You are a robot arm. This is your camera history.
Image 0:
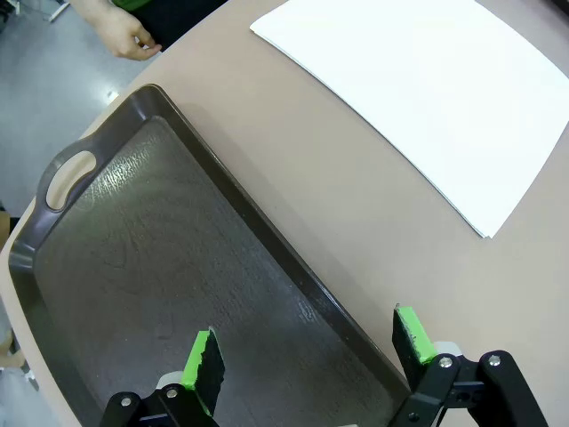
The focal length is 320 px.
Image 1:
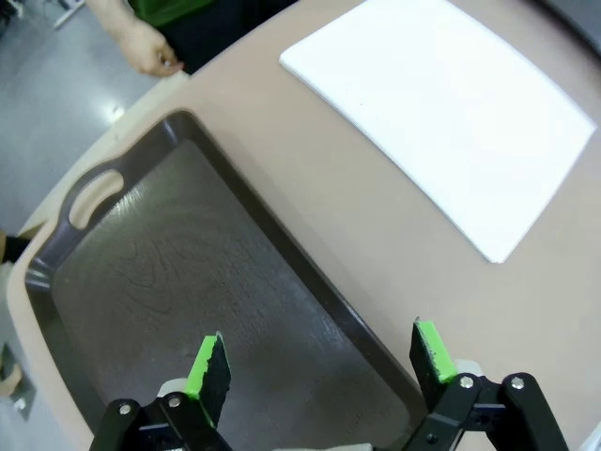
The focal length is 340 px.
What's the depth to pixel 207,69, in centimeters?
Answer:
36 centimetres.
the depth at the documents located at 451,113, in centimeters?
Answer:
30 centimetres.
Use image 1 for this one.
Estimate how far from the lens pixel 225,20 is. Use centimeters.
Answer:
50 centimetres.
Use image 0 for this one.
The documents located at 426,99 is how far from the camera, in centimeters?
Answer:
25 centimetres.
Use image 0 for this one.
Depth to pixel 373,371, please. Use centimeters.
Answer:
21 centimetres.
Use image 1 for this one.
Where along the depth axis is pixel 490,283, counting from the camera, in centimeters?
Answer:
26 centimetres.
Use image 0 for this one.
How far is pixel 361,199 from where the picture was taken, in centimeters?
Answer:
24 centimetres.
